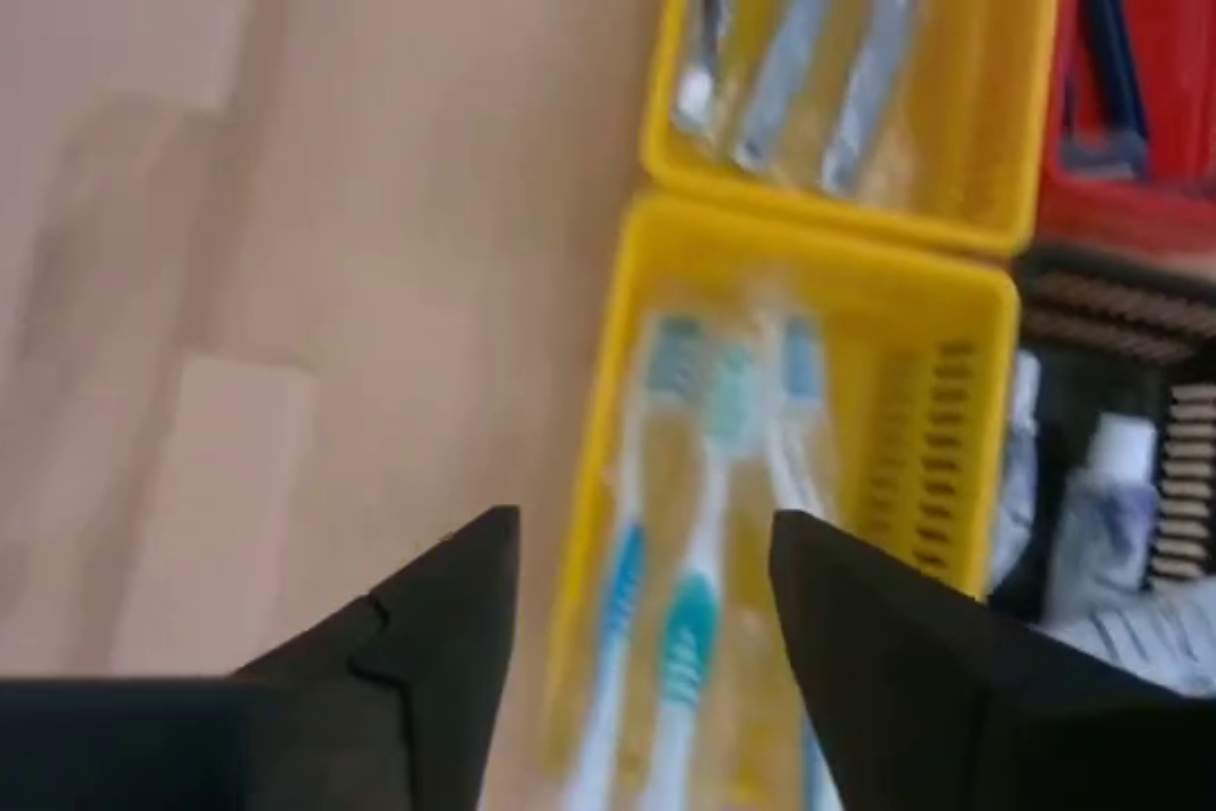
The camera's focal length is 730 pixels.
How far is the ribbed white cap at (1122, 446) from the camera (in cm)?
24.3
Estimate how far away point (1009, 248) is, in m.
0.20
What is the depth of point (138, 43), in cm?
23.7
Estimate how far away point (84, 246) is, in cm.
23.1
